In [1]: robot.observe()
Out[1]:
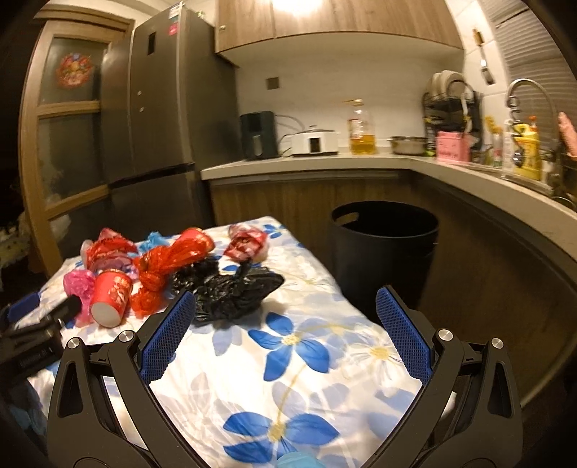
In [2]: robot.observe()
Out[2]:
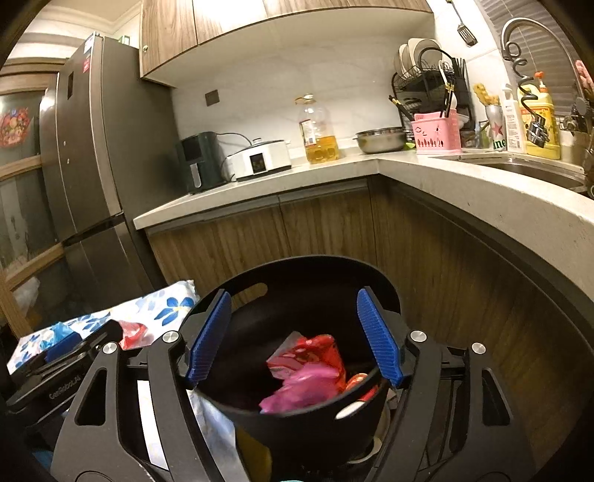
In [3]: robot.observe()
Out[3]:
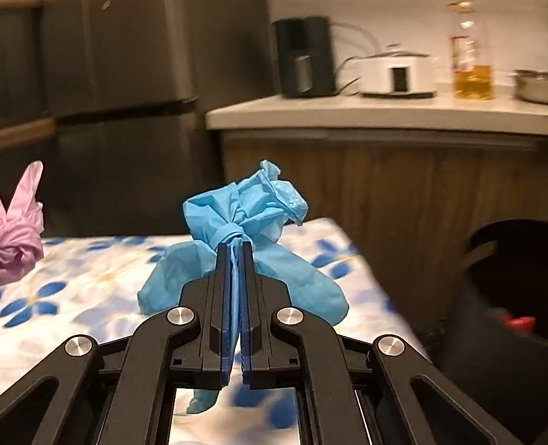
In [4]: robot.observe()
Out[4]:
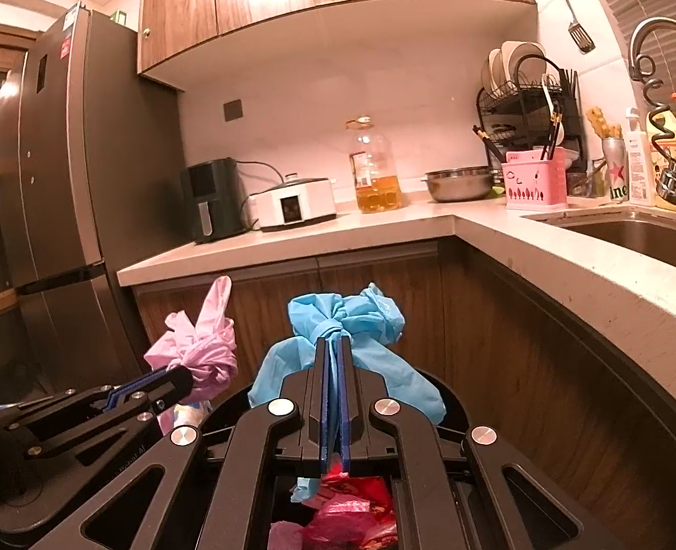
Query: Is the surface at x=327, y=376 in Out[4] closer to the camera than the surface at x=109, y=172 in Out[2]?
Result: Yep
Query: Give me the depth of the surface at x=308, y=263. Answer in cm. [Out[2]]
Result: 30.3 cm
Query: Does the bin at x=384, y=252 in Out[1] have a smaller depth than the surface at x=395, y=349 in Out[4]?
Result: Yep
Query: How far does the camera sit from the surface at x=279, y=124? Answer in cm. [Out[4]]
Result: 118.9 cm
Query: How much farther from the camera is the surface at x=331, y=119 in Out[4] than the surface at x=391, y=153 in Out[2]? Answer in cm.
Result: 33.8 cm
